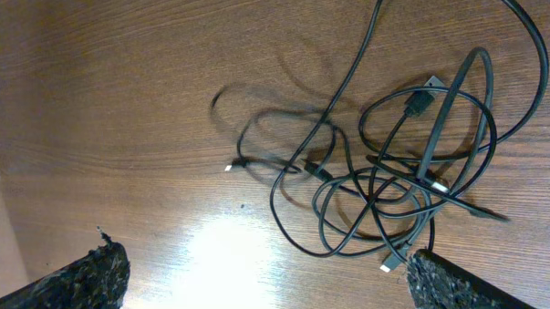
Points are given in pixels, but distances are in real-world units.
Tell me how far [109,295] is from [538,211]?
0.903 feet

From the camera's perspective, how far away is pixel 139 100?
372 mm

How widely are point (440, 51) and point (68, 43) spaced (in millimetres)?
458

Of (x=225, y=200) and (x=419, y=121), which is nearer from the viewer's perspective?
(x=419, y=121)

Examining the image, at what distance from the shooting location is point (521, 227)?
0.729 ft

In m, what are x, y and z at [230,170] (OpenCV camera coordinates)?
(-0.050, 0.018, 0.333)

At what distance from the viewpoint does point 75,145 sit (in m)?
0.454

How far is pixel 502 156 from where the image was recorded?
0.716ft

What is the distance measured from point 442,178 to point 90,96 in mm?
442

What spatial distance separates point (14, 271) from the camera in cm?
65.4

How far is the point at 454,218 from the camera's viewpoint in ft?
0.792

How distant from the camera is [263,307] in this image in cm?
35.6

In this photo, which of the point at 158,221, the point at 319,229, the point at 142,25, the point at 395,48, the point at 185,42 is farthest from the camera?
the point at 158,221

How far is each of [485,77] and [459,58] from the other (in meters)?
0.022

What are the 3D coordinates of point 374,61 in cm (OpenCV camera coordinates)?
(8.2, -7.6, 24.3)

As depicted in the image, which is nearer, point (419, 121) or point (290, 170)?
point (419, 121)

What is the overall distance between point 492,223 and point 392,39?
0.165 metres

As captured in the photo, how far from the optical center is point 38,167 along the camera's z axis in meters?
0.518

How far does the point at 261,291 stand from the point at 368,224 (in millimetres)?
162

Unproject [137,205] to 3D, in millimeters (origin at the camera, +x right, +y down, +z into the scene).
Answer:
(-196, 73, 420)

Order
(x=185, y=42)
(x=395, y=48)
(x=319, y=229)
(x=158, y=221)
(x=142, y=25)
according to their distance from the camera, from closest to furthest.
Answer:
(x=395, y=48), (x=319, y=229), (x=185, y=42), (x=142, y=25), (x=158, y=221)

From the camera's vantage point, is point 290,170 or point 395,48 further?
point 290,170

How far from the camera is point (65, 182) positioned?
0.491m
